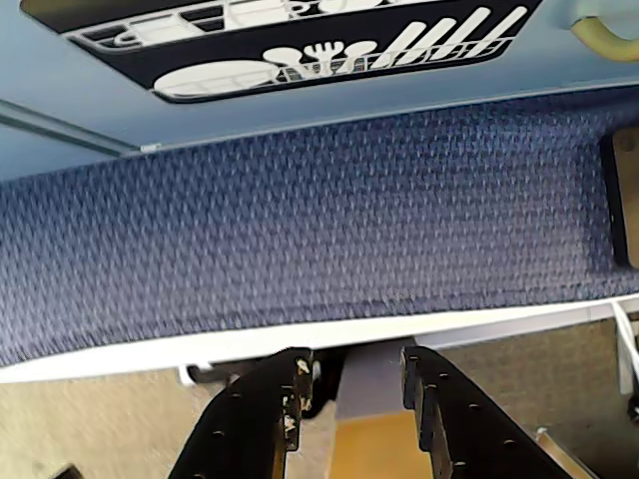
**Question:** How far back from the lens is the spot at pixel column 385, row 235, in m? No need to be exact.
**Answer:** 0.34 m

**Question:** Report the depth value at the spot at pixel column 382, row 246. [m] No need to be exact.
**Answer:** 0.34 m

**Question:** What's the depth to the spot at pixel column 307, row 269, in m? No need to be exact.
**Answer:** 0.35 m

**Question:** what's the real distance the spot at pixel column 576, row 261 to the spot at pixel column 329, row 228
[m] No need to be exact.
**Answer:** 0.13 m

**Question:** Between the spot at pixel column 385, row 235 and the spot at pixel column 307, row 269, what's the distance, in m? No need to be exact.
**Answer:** 0.05 m

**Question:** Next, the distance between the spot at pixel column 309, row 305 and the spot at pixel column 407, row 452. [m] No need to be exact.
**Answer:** 0.10 m

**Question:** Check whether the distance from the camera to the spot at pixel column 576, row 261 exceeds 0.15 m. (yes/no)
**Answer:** Yes

